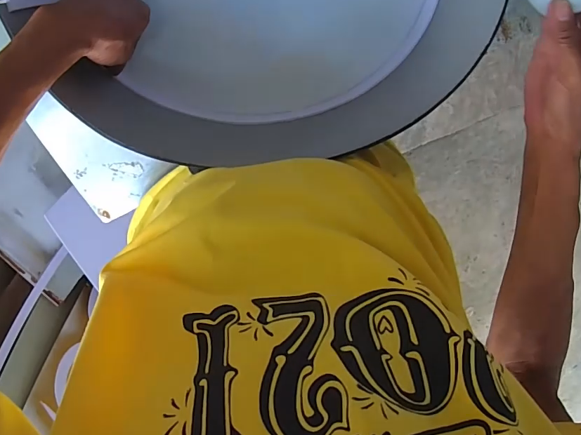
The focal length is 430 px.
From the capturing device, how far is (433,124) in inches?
53.36

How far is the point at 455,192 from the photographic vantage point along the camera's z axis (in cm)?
149.4

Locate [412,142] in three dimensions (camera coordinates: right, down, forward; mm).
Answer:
(409, -249, 1384)

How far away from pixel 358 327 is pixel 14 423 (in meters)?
0.193

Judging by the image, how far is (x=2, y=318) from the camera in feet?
3.021

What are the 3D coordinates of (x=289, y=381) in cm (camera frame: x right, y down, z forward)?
(0.1, 8.1, 20.3)

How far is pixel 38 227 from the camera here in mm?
1070

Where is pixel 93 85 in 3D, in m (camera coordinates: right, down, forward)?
(-0.201, -0.143, 0.405)

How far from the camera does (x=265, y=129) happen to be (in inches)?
18.42

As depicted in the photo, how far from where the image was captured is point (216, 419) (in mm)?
181

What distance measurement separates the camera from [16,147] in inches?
41.32

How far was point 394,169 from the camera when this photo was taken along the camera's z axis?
422 mm

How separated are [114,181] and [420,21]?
42.6 centimetres

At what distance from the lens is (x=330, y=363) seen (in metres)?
0.208
